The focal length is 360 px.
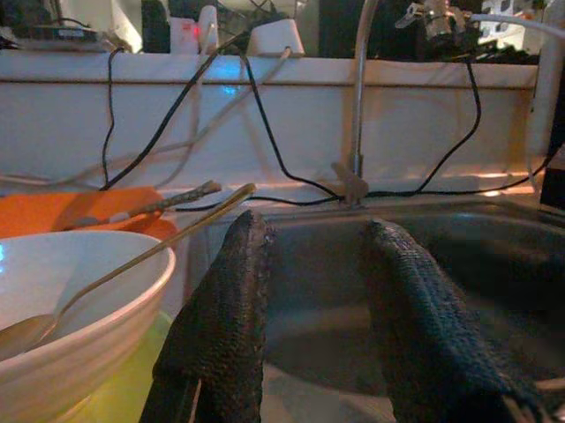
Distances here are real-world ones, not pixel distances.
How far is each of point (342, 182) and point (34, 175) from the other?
47.5 cm

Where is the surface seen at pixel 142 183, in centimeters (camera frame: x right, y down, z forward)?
(-22.5, -4.7, 55.4)

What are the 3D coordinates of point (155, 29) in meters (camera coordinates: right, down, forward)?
(-0.203, -0.289, 0.547)

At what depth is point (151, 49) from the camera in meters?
0.55

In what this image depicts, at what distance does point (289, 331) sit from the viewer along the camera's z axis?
530 millimetres

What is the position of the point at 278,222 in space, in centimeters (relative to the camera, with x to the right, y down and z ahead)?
(-1.0, 1.4, 53.1)

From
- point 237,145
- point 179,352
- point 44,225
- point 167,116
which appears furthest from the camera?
point 237,145

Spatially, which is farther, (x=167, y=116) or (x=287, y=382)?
(x=167, y=116)

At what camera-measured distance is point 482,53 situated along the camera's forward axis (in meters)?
0.61

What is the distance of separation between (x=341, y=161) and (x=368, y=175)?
68 millimetres

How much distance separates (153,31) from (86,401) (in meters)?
0.54

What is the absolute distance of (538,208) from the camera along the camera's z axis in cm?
56.4

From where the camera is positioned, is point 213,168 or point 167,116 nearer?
point 167,116

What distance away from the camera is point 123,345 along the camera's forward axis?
16.4 cm

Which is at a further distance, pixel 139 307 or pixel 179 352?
pixel 139 307

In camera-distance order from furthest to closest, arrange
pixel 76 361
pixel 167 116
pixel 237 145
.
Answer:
pixel 237 145 > pixel 167 116 > pixel 76 361

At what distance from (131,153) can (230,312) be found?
52.8cm

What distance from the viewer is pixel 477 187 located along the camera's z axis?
0.67 m

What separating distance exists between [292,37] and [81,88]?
31.1 centimetres

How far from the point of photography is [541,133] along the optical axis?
57.4cm

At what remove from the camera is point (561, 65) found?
54.2cm

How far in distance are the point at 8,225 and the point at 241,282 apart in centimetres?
41.8

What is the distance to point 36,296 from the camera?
0.717ft
